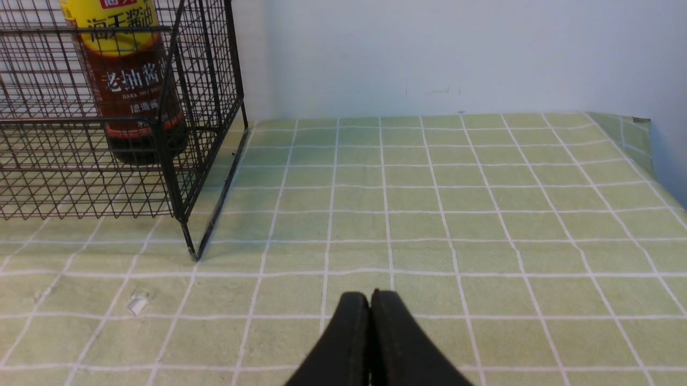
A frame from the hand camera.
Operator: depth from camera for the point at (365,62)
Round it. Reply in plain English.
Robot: From where the picture was taken, the point at (365,62) is about 55 cm away.
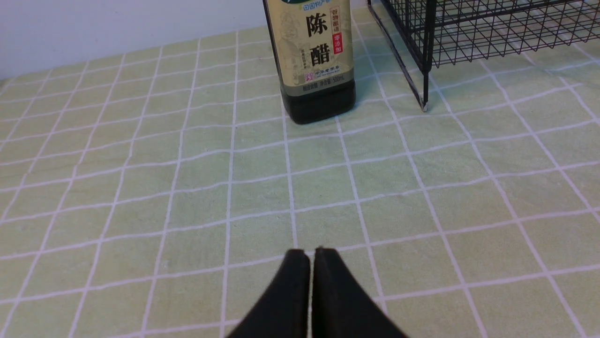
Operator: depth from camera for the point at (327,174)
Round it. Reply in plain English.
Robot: From where the picture was taken, the point at (327,174) is about 34 cm away.
